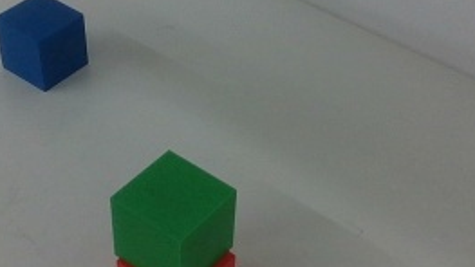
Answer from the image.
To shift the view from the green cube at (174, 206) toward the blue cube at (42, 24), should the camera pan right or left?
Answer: left
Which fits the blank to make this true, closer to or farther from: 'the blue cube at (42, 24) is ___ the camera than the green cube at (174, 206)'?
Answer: farther from
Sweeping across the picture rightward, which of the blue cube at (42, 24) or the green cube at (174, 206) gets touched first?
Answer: the blue cube
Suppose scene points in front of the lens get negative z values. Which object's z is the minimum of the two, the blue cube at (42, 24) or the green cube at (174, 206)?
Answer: the blue cube
